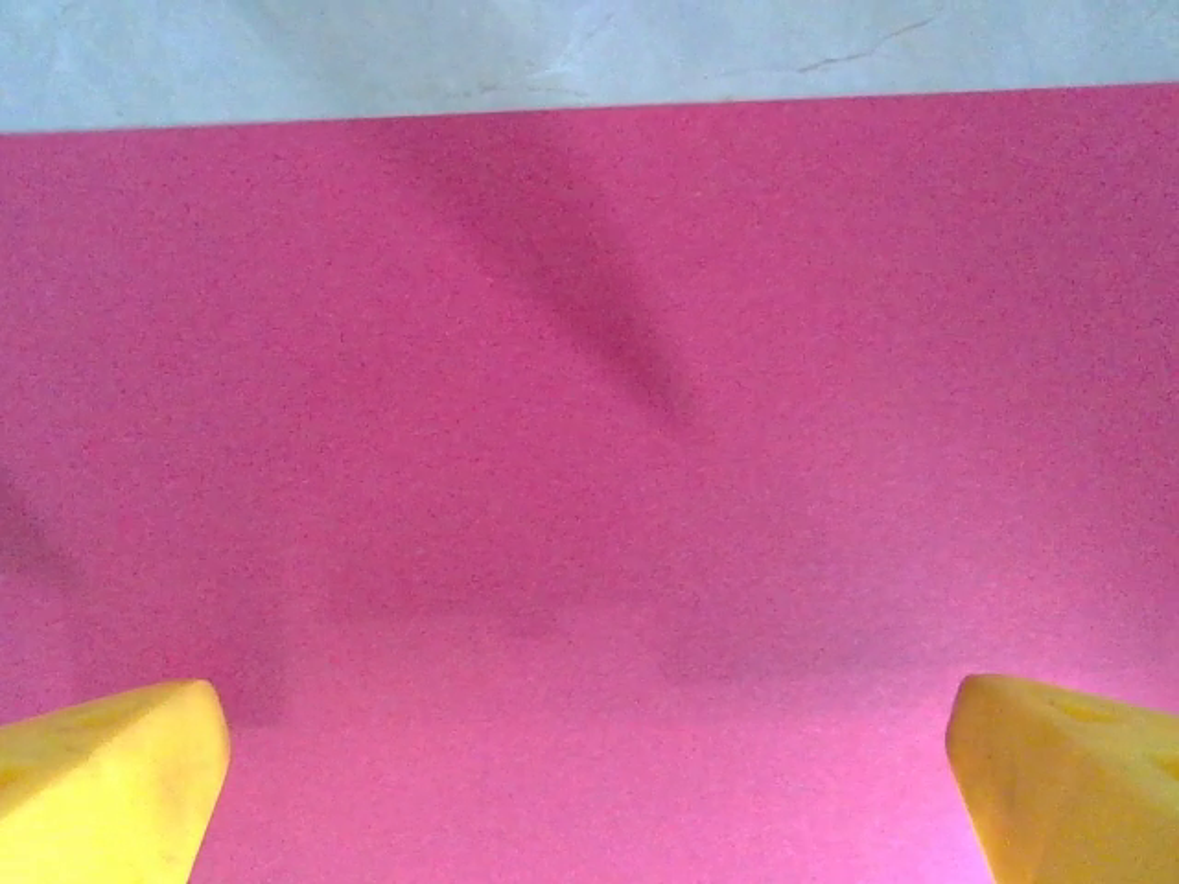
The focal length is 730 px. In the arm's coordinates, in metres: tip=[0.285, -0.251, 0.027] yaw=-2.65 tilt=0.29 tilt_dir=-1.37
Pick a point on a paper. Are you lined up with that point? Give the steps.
Paper: at (590, 406)
Spot straight below the gripper: (578, 680)
Error right in the picture ≈ 0.002 m
Error up in the picture ≈ 0.039 m
Picture right, in the arm's axes = (cos(yaw), sin(yaw)) = (cos(-2.65), sin(-2.65)) = (-0.882, -0.472)
Picture up, in the arm's axes = (-sin(yaw), cos(yaw)) = (0.472, -0.882)
Move = error right × picture right + error up × picture up = 0.002 × (-0.882, -0.472) + 0.039 × (0.472, -0.882) = (0.017, -0.035) m
Target = tip + move = (0.285, -0.251) + (0.017, -0.035) = (0.302, -0.286) m
Distance to move = √(0.017² + (-0.035)²) = 0.039 m
Lined up (within 0.02 m)? 0.039 ≥ 0.02, so no
